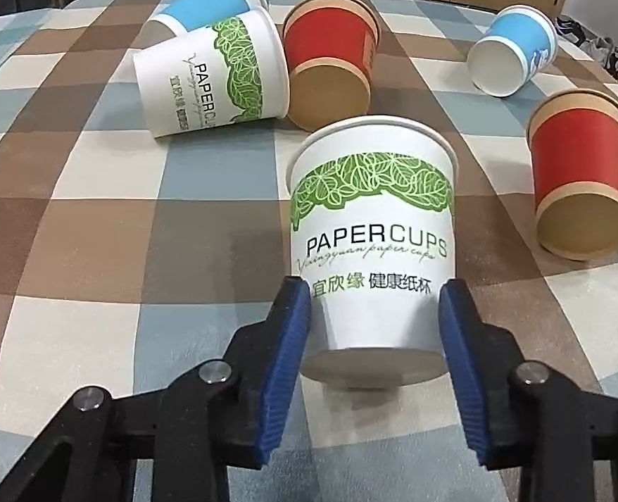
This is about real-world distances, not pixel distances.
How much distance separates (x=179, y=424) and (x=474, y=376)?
6.1 centimetres

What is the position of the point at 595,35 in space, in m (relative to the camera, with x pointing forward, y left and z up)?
(1.944, -1.712, 1.258)

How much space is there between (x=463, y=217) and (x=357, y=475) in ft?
0.511

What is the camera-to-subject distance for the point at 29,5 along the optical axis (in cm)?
148.9

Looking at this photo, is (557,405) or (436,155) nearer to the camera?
(557,405)

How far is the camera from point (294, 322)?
111 millimetres

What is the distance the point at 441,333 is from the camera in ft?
0.382

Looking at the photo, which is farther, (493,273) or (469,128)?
(469,128)

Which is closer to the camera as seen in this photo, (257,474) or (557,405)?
(557,405)

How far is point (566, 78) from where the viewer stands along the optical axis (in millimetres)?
399

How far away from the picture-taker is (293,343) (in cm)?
10.7

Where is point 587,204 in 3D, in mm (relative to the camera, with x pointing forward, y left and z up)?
(183, -138, 19)

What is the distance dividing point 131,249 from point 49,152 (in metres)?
0.114

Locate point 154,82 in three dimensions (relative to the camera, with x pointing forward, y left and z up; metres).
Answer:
(0.220, 0.090, 0.090)

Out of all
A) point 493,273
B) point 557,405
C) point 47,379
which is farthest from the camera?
point 493,273

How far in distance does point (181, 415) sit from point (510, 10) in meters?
0.427

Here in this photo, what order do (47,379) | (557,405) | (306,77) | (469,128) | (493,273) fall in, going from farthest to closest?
(469,128) → (306,77) → (493,273) → (47,379) → (557,405)

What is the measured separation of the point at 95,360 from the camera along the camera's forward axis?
6.46 inches

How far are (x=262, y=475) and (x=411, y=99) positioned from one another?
0.937 ft

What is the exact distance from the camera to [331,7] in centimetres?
26.6

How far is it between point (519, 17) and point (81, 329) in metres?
0.417

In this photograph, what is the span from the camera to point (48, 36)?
0.366 m

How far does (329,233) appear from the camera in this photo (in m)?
0.137
